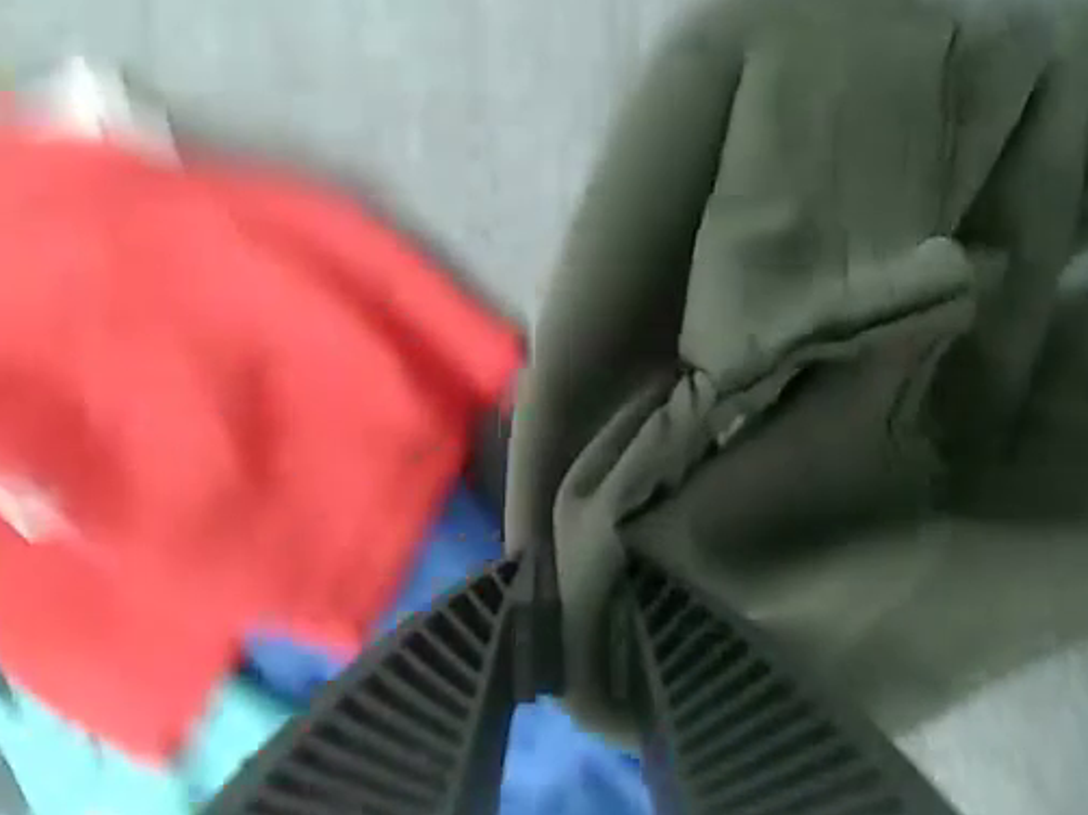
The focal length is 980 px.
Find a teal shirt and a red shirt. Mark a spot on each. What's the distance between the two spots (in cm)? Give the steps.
Teal shirt: pixel (9, 796), depth ~ 26.1 cm
Red shirt: pixel (185, 380), depth ~ 24.9 cm
Difference in the image plane ~ 12.3 cm
Depth difference = 26.1 - 24.9 = 1.2 cm
Distance = sqrt(difference in the image plane**2 + depth difference**2) = sqrt(12.3**2 + 1.2**2) = 12.4 cm
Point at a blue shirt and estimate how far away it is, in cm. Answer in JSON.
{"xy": [300, 666], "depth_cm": 24.2}
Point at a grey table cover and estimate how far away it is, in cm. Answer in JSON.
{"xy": [337, 37], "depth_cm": 30.6}
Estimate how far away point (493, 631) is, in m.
0.112
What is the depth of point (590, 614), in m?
0.126
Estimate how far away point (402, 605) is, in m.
0.229
